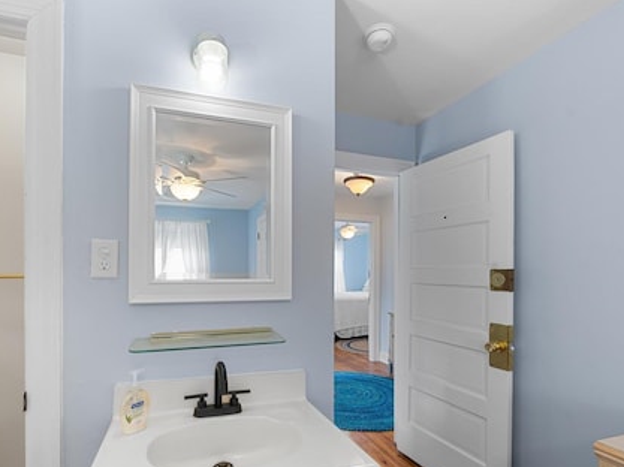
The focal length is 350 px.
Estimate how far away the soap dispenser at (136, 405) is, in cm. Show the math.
Opposite edges: (134, 369), (134, 433)
Actual size ≈ 18.6 cm
Apparent size = 433 - 369 = 64 px
Distance = focal length * actual size / apparent size = 350 * 18.6 / 64 = 101.7 cm
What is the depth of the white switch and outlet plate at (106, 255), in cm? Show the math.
Opposite edges: (104, 238), (104, 278)
Actual size ≈ 12.3 cm
Apparent size = 278 - 238 = 40 px
Distance = focal length * actual size / apparent size = 350 * 12.3 / 40 = 107.6 cm
